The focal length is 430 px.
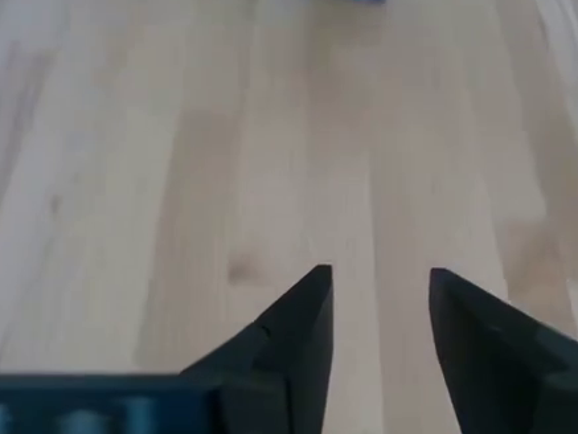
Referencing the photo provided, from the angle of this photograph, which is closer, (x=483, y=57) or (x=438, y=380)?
(x=438, y=380)

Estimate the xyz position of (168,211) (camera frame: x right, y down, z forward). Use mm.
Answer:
(-76, -4, 283)

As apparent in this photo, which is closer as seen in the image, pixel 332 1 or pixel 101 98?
pixel 101 98

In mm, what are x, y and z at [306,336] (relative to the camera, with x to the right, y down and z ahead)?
(3, 20, 73)

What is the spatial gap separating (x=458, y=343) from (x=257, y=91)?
11.32 inches

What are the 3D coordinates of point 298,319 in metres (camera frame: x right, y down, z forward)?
(0.002, 0.019, 0.079)

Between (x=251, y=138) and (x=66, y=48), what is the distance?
154mm

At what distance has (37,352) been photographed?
24.0 centimetres

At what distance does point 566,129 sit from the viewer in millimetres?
353

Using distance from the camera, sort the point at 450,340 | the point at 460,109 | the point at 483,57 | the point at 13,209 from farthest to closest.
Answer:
1. the point at 483,57
2. the point at 460,109
3. the point at 13,209
4. the point at 450,340

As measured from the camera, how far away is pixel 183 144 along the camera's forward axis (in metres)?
0.31

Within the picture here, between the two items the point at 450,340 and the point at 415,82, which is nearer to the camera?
the point at 450,340

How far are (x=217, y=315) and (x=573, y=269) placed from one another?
0.25m

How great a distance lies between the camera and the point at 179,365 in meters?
0.24

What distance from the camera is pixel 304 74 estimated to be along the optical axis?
34.8 centimetres

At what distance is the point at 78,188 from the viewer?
0.934 ft

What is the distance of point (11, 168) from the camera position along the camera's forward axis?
0.942 ft

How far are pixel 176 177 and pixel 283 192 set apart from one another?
0.07 meters

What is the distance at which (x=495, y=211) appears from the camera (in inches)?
12.12

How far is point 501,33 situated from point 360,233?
10.77 inches

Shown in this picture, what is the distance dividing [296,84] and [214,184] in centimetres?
11.1

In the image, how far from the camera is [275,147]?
314 mm

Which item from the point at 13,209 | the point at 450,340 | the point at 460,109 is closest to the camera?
the point at 450,340
